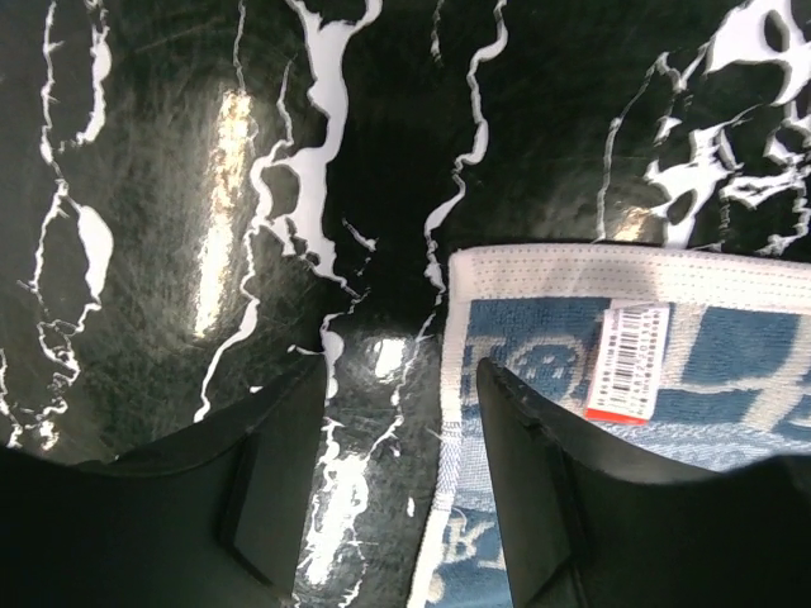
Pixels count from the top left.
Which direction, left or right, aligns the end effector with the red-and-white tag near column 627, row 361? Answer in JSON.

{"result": "right"}

